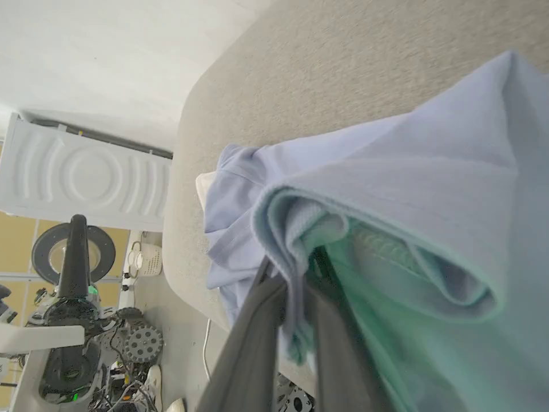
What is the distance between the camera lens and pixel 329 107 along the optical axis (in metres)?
0.243

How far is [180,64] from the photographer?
87.4 centimetres

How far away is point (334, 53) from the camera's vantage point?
251 mm

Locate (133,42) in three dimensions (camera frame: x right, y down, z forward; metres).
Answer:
(-0.385, -0.449, 0.791)

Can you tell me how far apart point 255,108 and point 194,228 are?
207 millimetres

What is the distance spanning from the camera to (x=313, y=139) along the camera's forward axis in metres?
0.242

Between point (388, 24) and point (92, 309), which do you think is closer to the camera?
point (388, 24)

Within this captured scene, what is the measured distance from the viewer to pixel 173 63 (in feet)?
2.866

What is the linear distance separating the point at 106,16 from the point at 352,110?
767 millimetres

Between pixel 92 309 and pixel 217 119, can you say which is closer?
pixel 92 309

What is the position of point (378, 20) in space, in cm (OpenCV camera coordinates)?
(8.3, -14.8, 21.6)

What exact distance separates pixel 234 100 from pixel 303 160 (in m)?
0.234

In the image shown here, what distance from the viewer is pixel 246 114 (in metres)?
0.374

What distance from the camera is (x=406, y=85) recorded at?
0.184 m

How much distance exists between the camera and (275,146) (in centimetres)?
27.7

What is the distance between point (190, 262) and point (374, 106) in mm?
346

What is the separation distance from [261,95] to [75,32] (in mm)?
741

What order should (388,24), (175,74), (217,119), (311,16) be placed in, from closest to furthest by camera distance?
(388,24) → (311,16) → (217,119) → (175,74)

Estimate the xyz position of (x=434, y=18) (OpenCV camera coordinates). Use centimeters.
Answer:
(10.6, -12.5, 17.6)

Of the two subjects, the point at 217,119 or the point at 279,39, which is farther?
the point at 217,119

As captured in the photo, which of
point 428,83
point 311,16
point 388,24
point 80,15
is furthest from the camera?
point 80,15

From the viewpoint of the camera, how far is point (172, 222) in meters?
0.551
